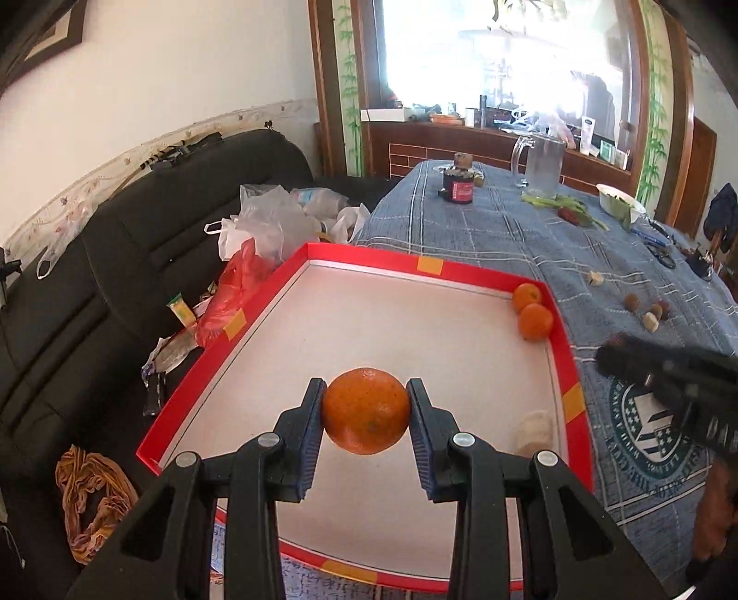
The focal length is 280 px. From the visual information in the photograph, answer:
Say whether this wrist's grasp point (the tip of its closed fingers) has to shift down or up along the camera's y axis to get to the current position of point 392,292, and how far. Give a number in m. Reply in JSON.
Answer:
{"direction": "up", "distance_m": 0.054}

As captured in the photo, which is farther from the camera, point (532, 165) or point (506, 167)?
point (506, 167)

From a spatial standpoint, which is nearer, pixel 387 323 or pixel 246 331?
pixel 246 331

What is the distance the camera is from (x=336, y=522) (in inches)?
4.77

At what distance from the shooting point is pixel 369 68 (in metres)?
0.966

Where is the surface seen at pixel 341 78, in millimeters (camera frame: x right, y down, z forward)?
(-129, -1208, 1099)

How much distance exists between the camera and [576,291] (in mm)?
259

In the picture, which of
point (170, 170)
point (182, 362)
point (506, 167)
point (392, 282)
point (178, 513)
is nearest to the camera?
point (178, 513)

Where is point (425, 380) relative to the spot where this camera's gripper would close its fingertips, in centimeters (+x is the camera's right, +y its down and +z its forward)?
(4.2, 1.3, 6.5)

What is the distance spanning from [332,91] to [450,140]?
69.5cm

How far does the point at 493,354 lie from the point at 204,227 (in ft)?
3.072

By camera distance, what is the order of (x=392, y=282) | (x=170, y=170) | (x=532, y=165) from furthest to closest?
(x=170, y=170) → (x=532, y=165) → (x=392, y=282)

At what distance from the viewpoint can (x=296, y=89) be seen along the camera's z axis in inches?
47.59

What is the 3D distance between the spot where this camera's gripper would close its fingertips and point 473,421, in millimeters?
89

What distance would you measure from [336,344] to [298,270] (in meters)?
0.107

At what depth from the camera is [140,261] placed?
25.46 inches

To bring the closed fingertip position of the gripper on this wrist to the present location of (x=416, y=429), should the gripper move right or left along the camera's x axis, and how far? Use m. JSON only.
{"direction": "right", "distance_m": 0.017}

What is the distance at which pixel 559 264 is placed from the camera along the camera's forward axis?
312 mm

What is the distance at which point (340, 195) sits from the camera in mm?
1019

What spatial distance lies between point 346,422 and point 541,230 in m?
0.443

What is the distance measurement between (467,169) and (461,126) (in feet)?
2.316

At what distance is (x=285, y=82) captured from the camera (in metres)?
1.125

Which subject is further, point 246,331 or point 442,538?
point 246,331

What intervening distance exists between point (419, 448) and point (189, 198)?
1.016 metres

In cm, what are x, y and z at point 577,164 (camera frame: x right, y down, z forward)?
(79.6, -56.0, 74.2)

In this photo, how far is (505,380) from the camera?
0.193 m

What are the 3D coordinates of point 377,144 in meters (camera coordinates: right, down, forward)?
(0.051, -0.788, 1.167)
